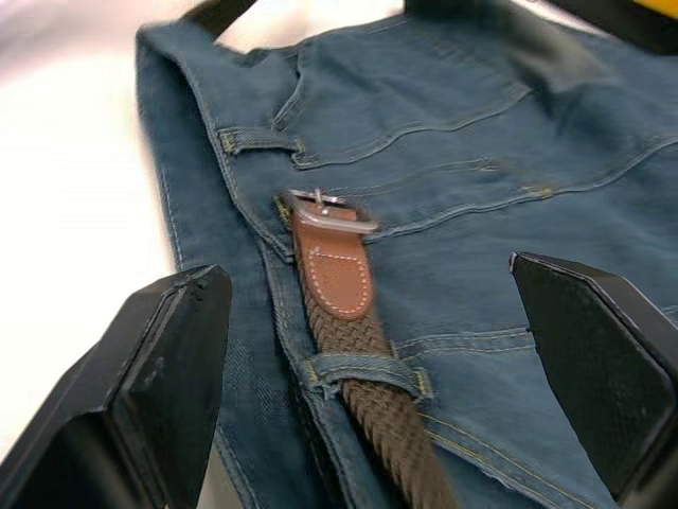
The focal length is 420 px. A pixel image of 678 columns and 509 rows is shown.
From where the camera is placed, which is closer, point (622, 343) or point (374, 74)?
point (622, 343)

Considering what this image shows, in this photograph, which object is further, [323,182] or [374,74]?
[374,74]

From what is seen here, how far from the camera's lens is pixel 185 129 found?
8.11 inches

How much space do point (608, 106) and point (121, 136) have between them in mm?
292

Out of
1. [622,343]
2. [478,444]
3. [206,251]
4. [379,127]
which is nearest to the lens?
[622,343]

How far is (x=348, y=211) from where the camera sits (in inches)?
6.95

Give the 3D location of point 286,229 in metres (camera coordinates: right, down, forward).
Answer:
(-0.021, -0.009, 0.171)

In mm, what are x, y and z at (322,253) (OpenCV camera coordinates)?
(-6, 1, 158)

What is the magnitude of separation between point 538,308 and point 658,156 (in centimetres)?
19.9

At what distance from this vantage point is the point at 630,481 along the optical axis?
64mm

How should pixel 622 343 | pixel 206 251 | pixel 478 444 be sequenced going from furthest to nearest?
pixel 206 251 → pixel 478 444 → pixel 622 343

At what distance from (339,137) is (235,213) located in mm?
83

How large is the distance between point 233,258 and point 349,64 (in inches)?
6.96

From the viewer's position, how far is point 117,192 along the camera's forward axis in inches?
7.39

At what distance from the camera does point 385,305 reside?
163mm

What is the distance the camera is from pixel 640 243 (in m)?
0.198

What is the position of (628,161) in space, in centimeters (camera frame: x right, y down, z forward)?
(16.4, -5.0, 23.0)

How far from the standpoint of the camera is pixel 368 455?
0.354ft

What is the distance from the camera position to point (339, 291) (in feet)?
0.484

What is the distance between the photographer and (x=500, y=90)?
28.0 cm

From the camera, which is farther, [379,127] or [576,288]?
[379,127]

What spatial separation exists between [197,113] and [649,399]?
21.1cm
